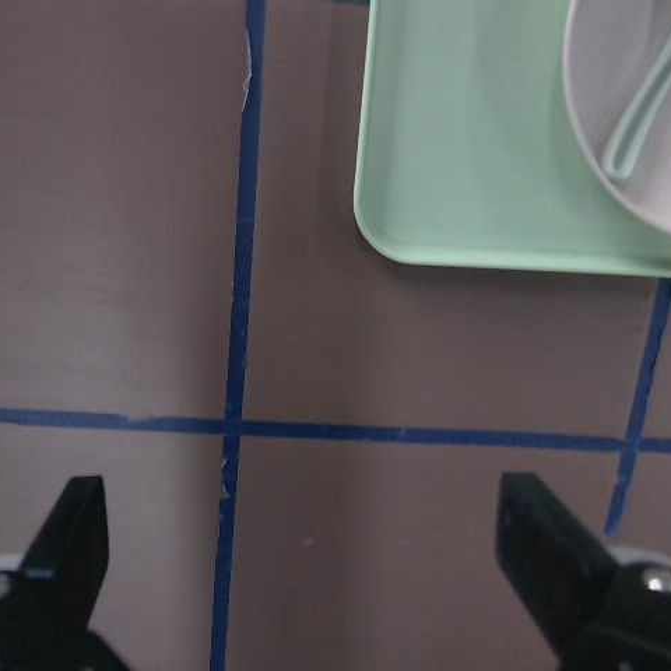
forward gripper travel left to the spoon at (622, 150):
207 mm
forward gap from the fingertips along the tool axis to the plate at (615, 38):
208 mm
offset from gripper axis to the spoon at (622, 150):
175 mm to the right / 94 mm up
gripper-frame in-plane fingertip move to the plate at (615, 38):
166 mm to the right / 149 mm up
